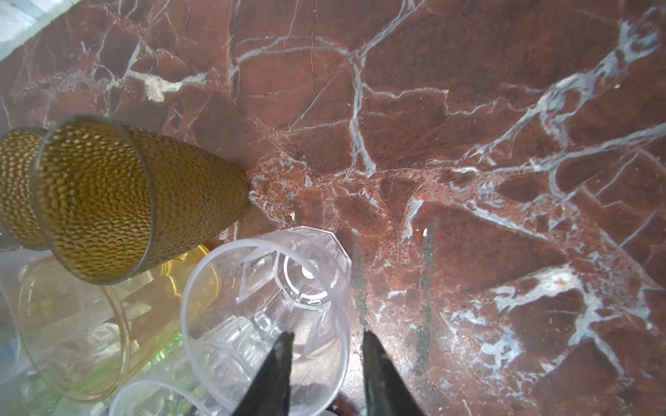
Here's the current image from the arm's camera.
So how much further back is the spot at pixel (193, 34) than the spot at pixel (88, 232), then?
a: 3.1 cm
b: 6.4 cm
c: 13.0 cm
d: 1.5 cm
b
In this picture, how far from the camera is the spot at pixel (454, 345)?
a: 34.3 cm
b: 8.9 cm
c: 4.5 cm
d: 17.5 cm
d
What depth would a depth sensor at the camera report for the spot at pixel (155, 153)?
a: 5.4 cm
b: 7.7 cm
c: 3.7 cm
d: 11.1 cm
d
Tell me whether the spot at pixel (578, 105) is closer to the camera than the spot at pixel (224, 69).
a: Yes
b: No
a
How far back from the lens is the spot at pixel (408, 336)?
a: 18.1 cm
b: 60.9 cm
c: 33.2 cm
a
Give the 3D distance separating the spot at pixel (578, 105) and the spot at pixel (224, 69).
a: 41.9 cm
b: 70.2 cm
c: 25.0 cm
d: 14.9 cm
c
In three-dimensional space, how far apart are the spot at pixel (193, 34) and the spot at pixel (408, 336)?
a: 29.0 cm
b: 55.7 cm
a
